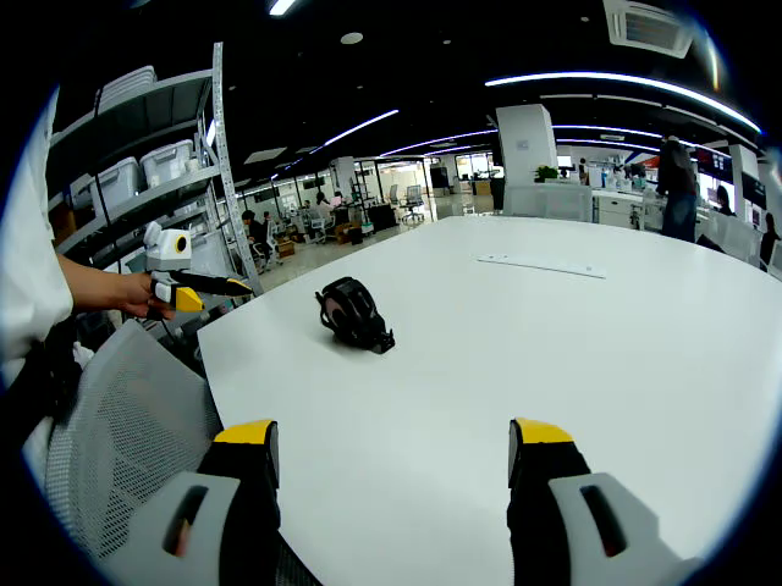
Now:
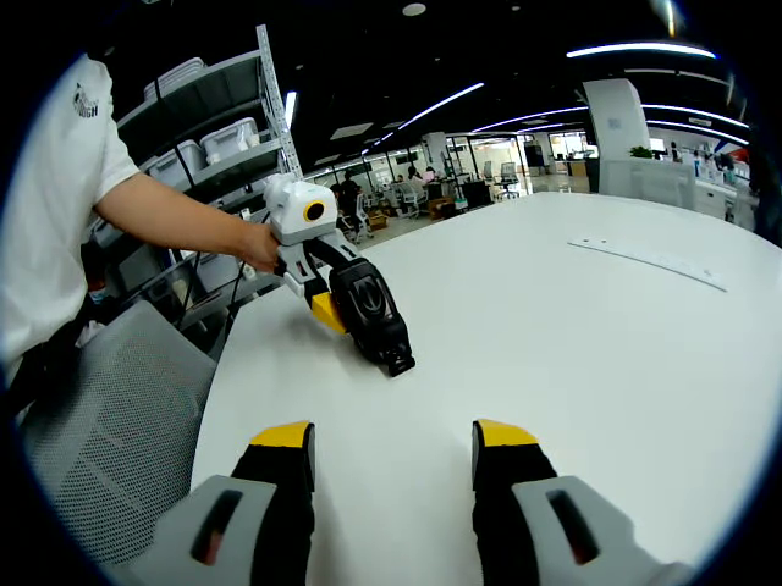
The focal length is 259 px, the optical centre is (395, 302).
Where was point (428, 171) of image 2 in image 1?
[336, 196]
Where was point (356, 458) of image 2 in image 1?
[381, 398]
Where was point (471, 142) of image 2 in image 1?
[378, 165]
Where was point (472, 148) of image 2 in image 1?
[378, 171]
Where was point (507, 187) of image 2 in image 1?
[412, 209]
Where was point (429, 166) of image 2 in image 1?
[337, 191]
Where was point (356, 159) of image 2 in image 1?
[265, 184]
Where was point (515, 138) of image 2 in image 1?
[421, 161]
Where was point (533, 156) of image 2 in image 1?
[438, 178]
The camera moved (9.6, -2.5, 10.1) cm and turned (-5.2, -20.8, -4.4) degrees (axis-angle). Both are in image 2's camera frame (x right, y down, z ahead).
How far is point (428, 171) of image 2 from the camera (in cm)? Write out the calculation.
Match in image 1: (336, 196)
Lens distortion: too large to triangulate
Estimated depth ≈ 492.7 cm
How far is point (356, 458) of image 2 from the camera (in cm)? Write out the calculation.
Match in image 1: (381, 398)
Lens distortion: too large to triangulate
Estimated depth ≈ 14.5 cm
